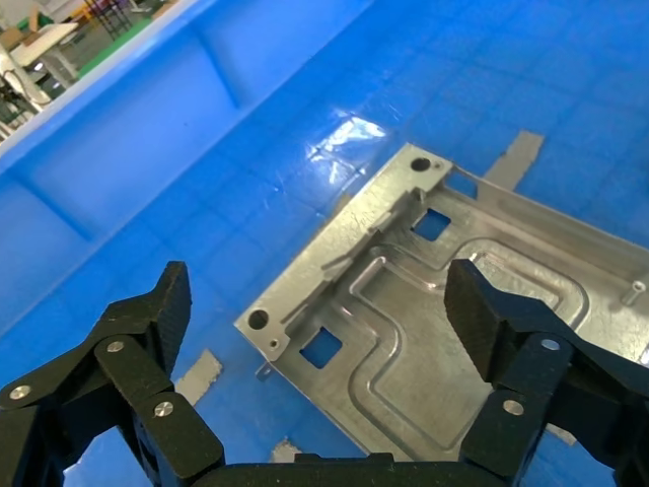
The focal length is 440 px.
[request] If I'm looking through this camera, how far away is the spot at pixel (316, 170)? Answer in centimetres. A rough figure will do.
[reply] Close to 26 cm.
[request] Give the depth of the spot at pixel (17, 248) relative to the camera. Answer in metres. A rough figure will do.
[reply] 0.22 m, roughly.
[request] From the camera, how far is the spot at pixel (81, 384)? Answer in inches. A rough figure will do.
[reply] Maybe 4 in.
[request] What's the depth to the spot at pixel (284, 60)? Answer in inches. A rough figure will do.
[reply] Looks like 12 in.
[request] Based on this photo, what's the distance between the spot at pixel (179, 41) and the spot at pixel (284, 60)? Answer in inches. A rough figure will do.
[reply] Best guess: 3 in.
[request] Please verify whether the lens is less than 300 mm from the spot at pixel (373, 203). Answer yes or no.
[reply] Yes
